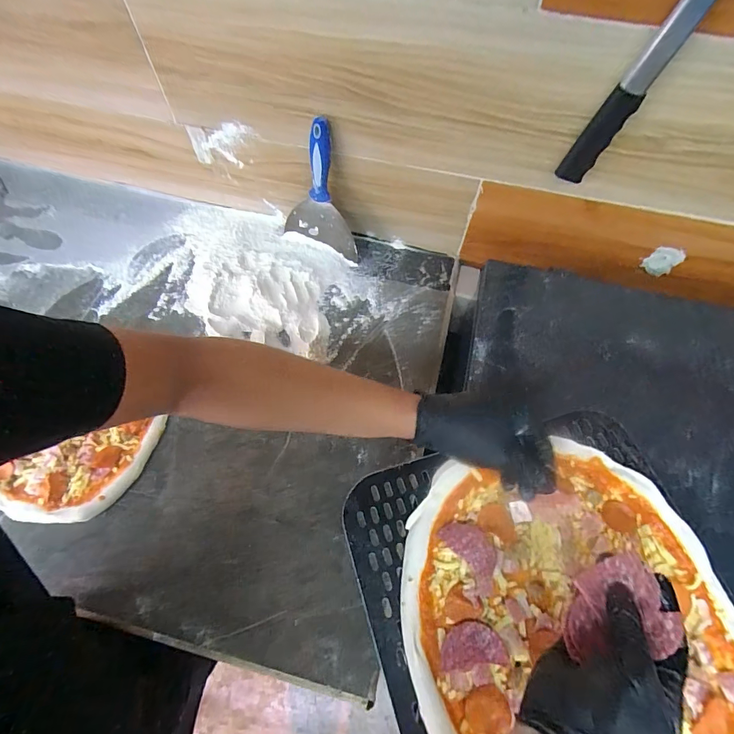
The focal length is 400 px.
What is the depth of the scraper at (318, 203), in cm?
65.6
